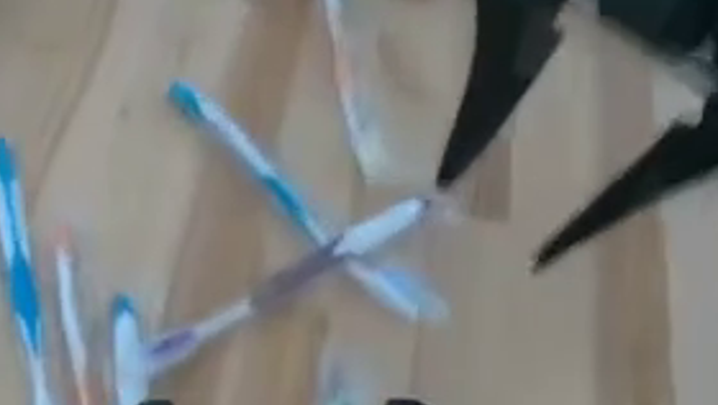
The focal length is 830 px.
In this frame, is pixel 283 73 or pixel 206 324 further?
pixel 283 73

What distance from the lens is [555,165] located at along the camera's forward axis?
20.01 inches

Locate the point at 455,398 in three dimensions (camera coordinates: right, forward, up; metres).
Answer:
(0.044, 0.403, -0.094)

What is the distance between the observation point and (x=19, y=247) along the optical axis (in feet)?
1.229

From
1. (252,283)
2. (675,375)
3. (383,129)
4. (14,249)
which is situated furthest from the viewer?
(383,129)

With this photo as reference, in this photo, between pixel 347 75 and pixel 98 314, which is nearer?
pixel 98 314

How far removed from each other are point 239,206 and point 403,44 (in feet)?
0.543

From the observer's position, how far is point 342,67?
19.95 inches

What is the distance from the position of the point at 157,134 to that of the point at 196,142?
2.1 cm

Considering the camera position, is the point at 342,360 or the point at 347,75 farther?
the point at 347,75

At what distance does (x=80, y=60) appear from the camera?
459 mm

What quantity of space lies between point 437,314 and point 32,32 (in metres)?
0.276

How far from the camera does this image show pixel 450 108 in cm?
51.1

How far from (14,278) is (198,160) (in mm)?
121

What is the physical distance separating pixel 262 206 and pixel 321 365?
0.304ft

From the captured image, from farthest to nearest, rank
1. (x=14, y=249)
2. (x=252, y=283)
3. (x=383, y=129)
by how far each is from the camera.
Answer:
1. (x=383, y=129)
2. (x=252, y=283)
3. (x=14, y=249)

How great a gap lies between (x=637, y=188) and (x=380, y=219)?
0.174m

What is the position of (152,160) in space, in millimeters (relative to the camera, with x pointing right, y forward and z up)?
(-110, 434, 23)

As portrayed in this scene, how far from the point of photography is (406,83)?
514 mm

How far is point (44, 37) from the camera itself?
0.462 m

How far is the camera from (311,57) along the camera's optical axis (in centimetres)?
50.7

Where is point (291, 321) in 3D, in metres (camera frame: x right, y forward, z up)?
(-0.034, 0.402, -0.058)

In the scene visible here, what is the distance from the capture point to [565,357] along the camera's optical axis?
0.433 meters
